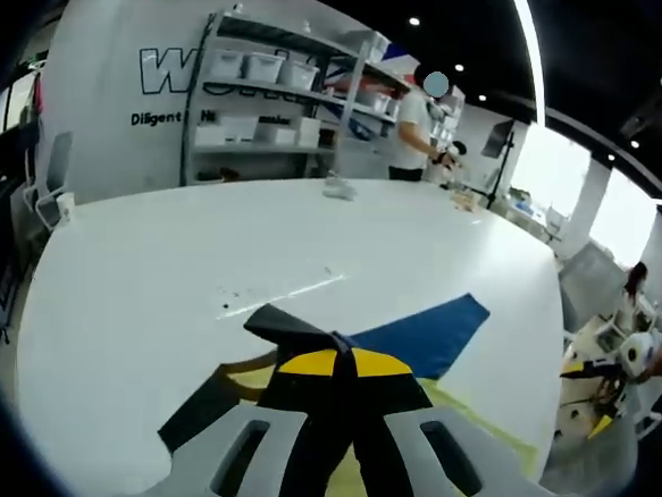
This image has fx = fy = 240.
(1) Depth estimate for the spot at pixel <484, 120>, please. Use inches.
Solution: 168 inches
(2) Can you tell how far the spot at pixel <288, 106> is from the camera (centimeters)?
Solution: 241 centimeters
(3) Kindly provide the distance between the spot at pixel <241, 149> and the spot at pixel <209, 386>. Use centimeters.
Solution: 190 centimeters
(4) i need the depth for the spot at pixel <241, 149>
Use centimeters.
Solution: 176 centimeters
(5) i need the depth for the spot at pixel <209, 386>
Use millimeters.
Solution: 236 millimeters
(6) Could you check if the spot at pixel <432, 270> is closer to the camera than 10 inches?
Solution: nope
